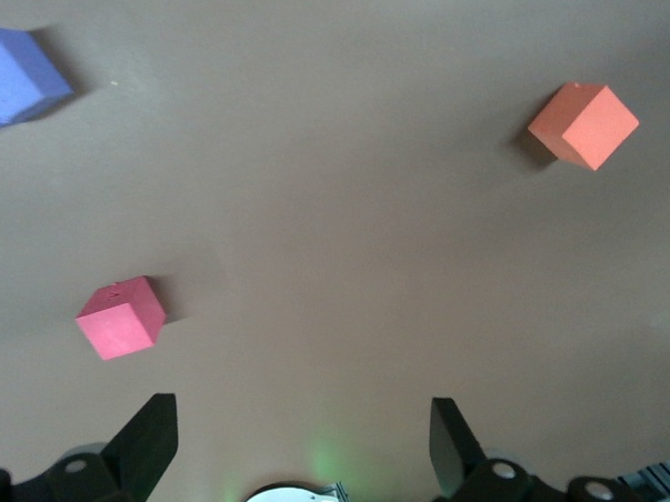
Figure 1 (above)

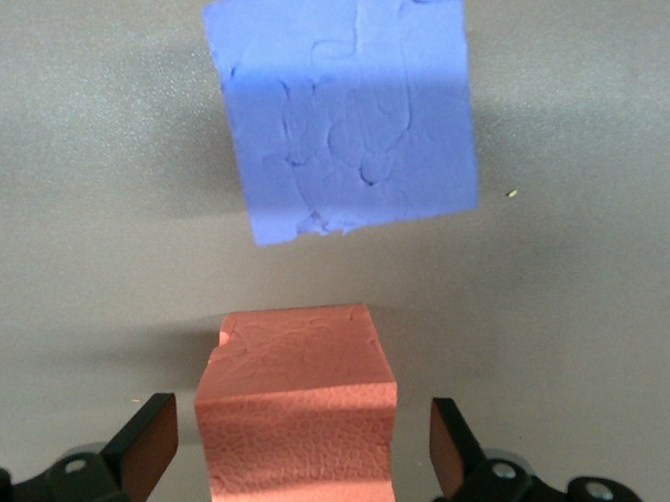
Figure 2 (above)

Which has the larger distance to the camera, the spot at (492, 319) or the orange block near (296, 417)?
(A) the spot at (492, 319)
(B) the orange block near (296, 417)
(A)
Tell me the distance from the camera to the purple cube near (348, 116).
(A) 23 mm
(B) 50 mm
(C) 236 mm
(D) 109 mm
(D)
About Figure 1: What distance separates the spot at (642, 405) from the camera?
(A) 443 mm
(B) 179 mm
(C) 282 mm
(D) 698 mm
(D)
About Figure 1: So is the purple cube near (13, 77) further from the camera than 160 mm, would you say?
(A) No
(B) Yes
(B)
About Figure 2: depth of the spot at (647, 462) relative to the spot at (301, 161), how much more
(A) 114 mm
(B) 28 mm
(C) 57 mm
(A)
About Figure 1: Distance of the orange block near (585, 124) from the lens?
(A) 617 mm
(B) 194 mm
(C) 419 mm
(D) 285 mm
(C)
